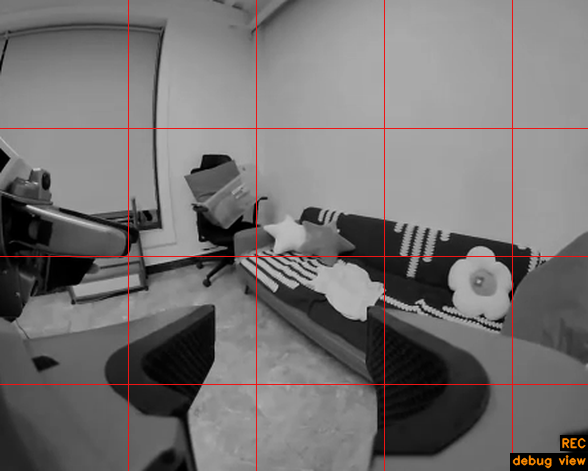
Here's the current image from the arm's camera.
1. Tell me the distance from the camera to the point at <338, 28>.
Roughly 3.2ft.
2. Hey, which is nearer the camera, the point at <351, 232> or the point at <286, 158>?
The point at <351, 232>.
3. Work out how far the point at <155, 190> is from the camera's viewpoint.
Roughly 5.2ft.
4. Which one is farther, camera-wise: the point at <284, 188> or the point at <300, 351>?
The point at <284, 188>.
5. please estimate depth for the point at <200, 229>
Roughly 5.2ft.
